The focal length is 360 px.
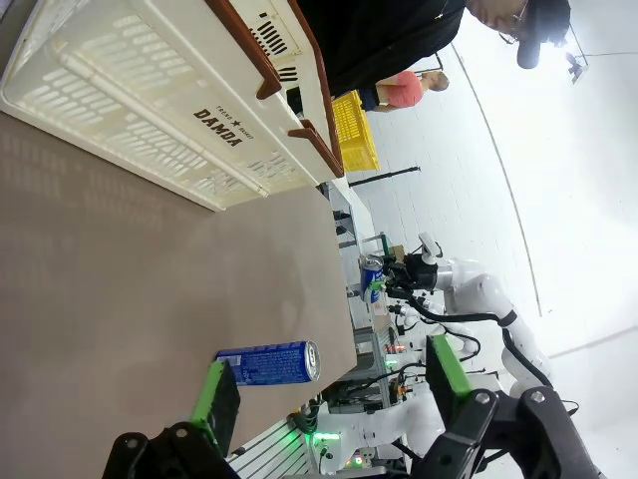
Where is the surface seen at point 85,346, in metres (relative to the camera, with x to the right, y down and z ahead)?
(-0.207, 0.089, 0.264)

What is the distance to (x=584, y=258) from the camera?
120.43 inches

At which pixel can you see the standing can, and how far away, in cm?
(266,363), 42.1 cm

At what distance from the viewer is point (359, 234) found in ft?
9.551

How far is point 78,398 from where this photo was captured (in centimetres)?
23.9

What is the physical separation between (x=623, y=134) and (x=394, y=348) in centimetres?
346.8

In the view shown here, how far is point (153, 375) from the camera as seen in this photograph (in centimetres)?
33.7

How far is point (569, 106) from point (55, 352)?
4.513 m

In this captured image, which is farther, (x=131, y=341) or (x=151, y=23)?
(x=131, y=341)

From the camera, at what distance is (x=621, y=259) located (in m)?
2.847

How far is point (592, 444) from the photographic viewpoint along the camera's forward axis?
2779 millimetres

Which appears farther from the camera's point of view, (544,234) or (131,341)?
(544,234)

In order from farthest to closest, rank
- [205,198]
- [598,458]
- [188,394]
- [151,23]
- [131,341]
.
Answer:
[598,458]
[205,198]
[188,394]
[131,341]
[151,23]

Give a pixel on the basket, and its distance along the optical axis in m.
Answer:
(151, 111), 0.275 m

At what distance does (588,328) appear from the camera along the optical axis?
2975 millimetres

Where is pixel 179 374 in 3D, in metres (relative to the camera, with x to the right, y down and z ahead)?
(-0.162, 0.148, 0.378)

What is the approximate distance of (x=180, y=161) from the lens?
1.220ft

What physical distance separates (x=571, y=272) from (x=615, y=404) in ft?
5.311

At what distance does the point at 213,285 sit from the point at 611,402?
14.141 feet
